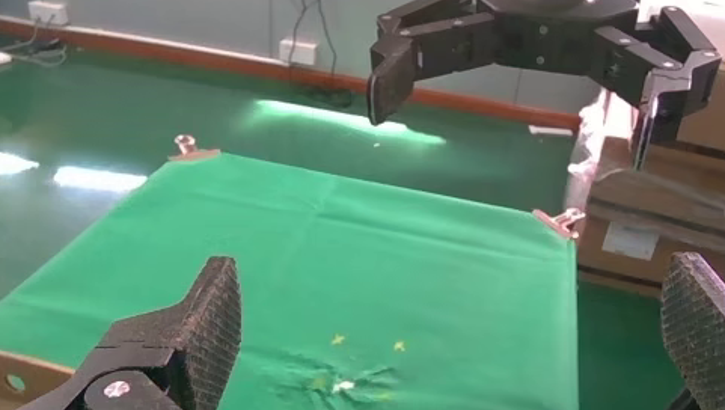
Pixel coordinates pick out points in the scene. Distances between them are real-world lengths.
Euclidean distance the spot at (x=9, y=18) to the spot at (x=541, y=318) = 11.1 ft
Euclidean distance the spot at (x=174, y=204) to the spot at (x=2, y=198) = 5.2 ft
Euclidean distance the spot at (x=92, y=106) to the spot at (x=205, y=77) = 1.8 ft
